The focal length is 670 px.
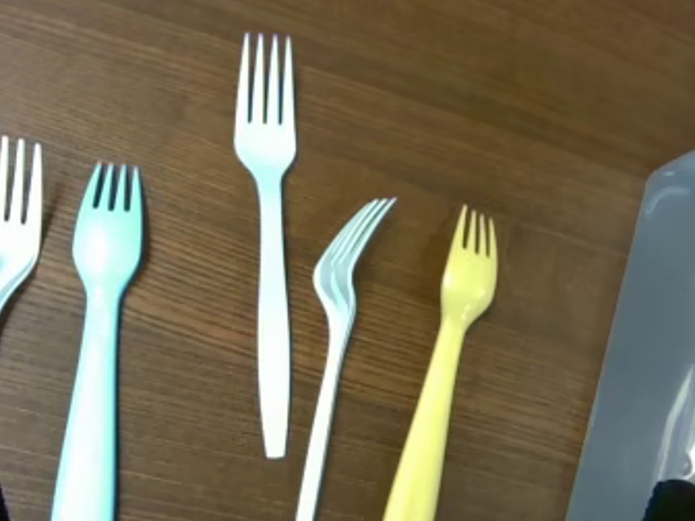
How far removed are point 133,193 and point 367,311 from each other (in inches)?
4.39

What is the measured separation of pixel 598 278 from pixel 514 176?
66 millimetres

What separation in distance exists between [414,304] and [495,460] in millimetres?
79

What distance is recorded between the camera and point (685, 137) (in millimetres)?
374

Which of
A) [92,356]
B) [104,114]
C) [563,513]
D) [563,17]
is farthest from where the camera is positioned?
[563,17]

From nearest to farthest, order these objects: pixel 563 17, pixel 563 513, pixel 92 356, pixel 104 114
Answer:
pixel 92 356 < pixel 104 114 < pixel 563 513 < pixel 563 17

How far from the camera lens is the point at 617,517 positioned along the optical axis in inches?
11.23

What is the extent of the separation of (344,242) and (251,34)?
10.6 cm

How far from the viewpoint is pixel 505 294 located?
12.64 inches

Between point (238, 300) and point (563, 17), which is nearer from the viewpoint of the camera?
point (238, 300)

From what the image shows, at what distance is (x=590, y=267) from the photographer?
13.32 inches

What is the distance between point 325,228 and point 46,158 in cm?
12.0

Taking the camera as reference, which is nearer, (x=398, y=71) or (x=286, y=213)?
(x=286, y=213)

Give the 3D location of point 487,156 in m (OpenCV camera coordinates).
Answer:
(0.068, -0.051, 0.333)

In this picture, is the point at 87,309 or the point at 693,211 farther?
the point at 693,211

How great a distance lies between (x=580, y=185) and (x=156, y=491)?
248 millimetres

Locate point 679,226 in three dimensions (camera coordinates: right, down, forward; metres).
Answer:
(0.156, -0.016, 0.319)

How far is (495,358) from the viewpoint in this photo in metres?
0.313

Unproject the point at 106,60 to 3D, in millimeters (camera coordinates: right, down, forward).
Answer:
(-104, -86, 287)

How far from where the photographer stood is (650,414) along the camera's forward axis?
29.0cm

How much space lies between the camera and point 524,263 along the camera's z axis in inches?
12.89

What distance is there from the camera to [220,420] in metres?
0.271

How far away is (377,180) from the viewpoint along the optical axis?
313 mm
